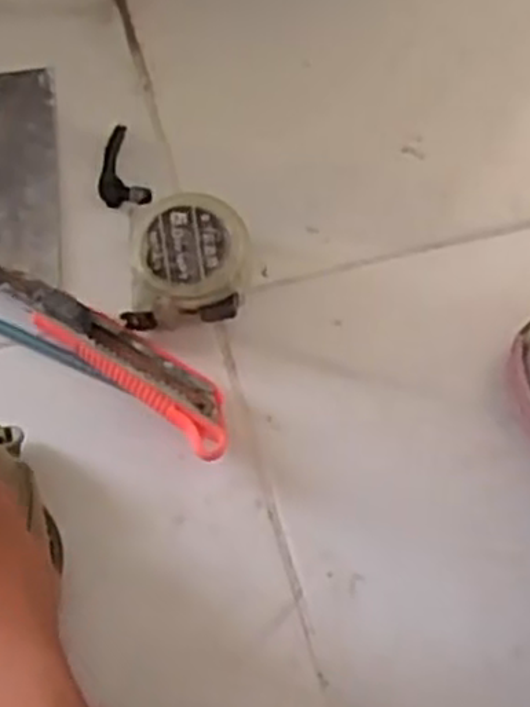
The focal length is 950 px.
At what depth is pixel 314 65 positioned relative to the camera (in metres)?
0.582

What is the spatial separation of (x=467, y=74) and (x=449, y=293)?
144mm

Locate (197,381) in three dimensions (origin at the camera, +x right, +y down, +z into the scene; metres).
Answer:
(-0.034, 0.014, 0.480)

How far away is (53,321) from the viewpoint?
1.587 feet

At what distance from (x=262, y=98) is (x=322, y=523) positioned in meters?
0.254

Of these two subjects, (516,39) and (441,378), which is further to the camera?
(516,39)

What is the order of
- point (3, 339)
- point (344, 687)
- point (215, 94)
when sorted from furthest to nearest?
point (215, 94), point (3, 339), point (344, 687)

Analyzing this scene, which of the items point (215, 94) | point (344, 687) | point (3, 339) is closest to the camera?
point (344, 687)

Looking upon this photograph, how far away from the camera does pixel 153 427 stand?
47.8 centimetres

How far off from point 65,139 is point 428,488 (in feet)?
0.911

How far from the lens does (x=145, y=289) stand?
1.565 feet

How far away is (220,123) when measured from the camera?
0.557m

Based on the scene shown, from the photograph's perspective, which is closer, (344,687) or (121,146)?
(344,687)

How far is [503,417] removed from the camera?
19.80 inches

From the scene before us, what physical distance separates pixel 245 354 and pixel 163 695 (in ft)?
0.584

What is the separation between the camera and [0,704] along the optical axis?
0.799ft

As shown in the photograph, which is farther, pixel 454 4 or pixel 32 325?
pixel 454 4

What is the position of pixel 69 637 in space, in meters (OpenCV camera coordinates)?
(-0.091, 0.133, 0.431)

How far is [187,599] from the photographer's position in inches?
17.76

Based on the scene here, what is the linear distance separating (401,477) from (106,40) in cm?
30.6

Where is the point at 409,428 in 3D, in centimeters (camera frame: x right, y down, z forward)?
(7.4, 3.9, 49.4)

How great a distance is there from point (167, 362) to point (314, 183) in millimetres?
140

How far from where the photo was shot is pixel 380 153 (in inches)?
22.03
